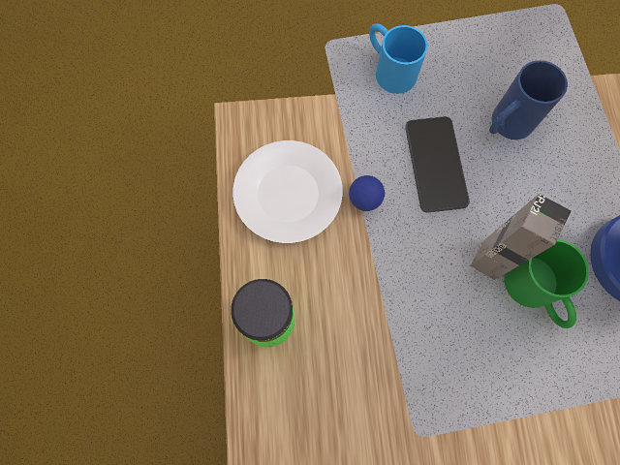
Between the can at pixel <263, 312> and the ball at pixel <366, 193>, the one lying at greater depth is the ball.
By my estimate, the mug at pixel <402, 50> is 33 in from the camera.
Of pixel <202, 287> and pixel <532, 288>, the camera is closer to pixel <532, 288>.
Straight-line distance, the ball at pixel <366, 193> to pixel <47, 222>: 41 in.
